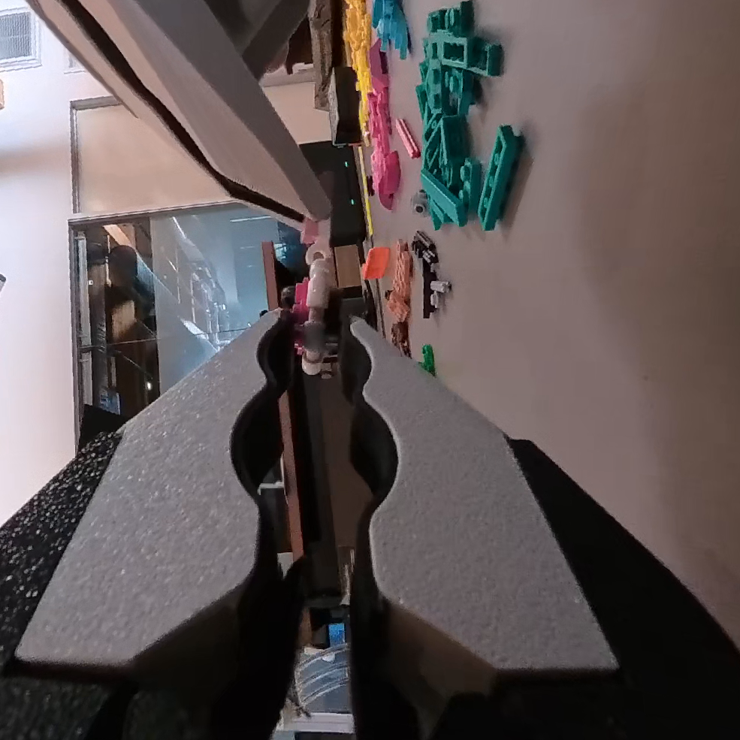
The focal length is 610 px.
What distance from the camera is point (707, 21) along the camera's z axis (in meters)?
0.092

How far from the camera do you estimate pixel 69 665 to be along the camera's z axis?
0.195 feet

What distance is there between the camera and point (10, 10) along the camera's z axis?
444.6 cm

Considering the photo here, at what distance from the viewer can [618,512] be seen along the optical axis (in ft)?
0.433

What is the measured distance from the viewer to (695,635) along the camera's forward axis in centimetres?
7.1

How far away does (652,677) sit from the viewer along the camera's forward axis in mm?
66

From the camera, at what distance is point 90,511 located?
3.05 inches

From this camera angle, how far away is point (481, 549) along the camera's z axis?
0.078 m

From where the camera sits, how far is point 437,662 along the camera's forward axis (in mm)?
67
